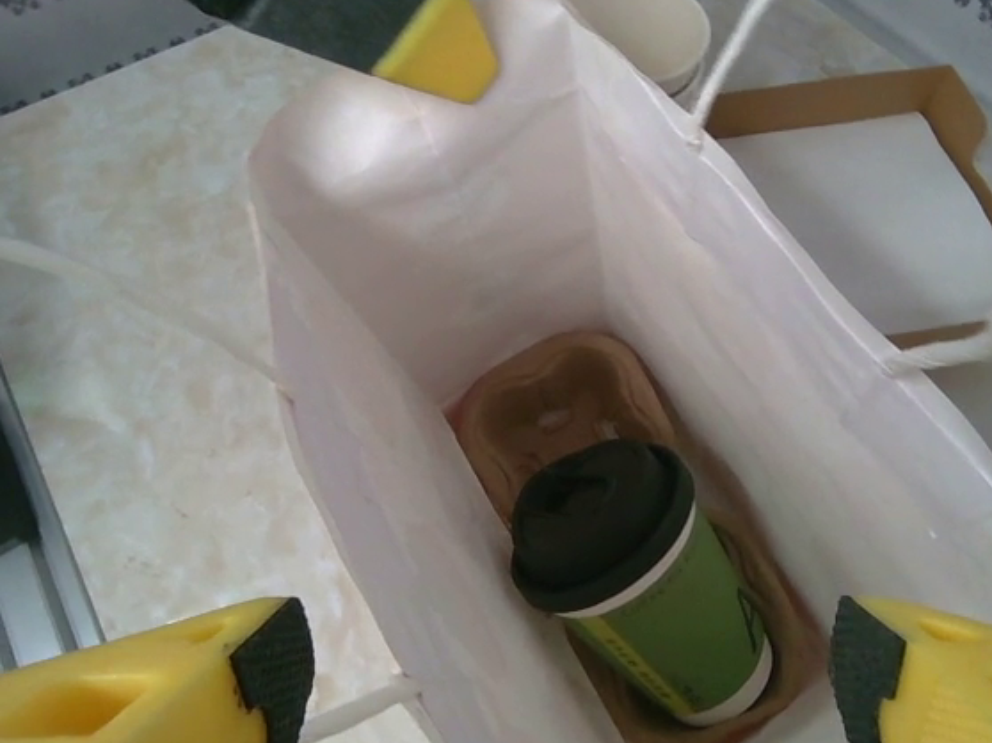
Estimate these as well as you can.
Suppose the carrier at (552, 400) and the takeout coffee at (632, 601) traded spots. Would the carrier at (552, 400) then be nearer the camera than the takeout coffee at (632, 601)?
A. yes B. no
A. yes

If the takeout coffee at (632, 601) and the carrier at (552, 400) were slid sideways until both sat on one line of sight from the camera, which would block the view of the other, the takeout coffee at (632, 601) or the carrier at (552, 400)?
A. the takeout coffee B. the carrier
A. the takeout coffee

